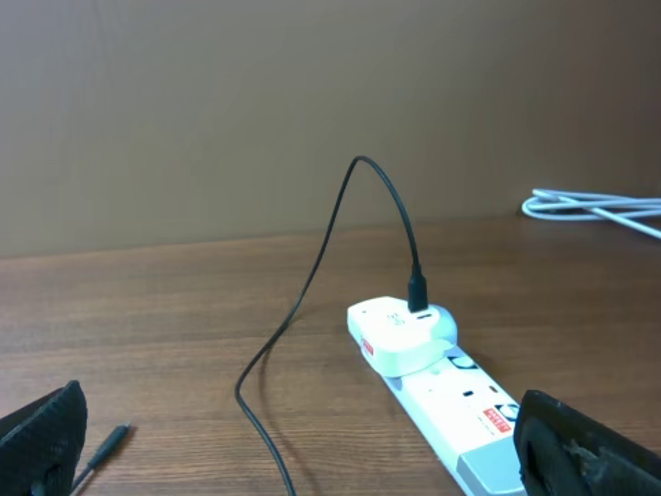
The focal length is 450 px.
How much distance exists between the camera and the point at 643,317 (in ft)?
1.364

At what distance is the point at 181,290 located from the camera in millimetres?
509

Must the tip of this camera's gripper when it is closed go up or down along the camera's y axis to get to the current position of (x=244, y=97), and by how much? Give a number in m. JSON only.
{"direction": "up", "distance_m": 0.223}

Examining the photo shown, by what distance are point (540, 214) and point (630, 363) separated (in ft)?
0.969

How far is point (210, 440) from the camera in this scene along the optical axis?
0.315 metres

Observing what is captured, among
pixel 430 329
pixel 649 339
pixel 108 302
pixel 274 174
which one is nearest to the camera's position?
pixel 430 329

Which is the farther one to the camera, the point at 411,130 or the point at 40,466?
the point at 411,130

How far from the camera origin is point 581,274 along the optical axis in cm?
48.7

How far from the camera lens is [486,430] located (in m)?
0.281

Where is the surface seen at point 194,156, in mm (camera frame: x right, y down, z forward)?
(-179, -121, 579)

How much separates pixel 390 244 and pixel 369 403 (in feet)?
0.901

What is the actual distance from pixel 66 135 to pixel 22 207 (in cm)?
13.1

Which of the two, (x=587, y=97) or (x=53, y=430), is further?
(x=587, y=97)

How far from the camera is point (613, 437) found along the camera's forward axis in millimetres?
74

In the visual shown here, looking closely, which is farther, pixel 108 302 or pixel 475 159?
pixel 475 159

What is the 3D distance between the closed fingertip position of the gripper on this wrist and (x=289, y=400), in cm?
26.6

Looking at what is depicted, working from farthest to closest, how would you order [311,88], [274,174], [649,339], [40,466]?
[274,174] > [311,88] > [649,339] > [40,466]

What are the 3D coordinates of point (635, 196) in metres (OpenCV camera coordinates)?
(0.426, -0.073, 0.649)

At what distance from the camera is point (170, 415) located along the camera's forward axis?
1.110 feet

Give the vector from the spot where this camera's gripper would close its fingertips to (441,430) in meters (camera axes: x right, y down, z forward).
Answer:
(0.076, 0.081, 0.192)

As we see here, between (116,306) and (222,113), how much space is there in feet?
0.877

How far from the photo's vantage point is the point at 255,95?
55.1 cm

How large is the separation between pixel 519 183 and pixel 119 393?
0.554 m

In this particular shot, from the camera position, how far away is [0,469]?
0.065m

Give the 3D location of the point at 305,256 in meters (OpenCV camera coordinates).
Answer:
(-0.033, 0.011, 0.565)

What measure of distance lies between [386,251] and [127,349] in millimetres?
316

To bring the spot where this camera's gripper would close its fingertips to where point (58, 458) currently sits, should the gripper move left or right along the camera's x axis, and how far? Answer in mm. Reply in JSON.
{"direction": "left", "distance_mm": 45}
